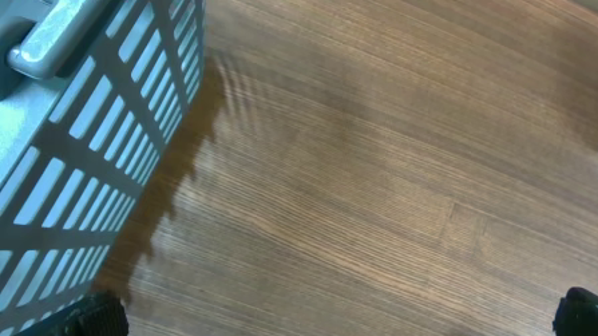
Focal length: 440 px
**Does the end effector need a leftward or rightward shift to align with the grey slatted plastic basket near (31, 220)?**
left

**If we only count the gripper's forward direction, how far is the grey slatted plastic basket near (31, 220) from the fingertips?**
5.6 centimeters

